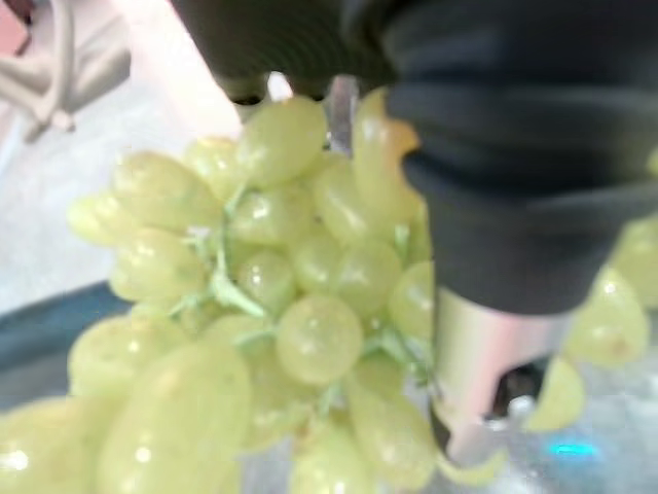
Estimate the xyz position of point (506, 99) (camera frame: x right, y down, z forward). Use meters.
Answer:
(0.019, -0.019, 0.036)

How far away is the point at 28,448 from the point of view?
0.061 metres

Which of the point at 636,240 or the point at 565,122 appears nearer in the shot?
the point at 565,122

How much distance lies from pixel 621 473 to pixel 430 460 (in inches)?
2.70

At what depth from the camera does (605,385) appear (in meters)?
0.109

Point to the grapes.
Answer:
(299, 310)

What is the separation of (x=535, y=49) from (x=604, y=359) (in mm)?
115

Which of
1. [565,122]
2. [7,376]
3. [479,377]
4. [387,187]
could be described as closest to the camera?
[565,122]

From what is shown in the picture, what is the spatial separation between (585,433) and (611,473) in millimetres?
13

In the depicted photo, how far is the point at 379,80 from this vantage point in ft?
0.284

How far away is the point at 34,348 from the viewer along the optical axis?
0.177 metres

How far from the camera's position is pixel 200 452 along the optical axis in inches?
2.72

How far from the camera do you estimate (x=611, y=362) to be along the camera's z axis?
109 millimetres

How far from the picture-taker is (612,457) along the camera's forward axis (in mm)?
103

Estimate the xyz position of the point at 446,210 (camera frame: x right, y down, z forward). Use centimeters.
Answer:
(1.8, -0.9, 5.2)

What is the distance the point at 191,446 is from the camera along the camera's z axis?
0.068 m

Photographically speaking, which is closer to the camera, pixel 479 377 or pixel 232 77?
pixel 479 377
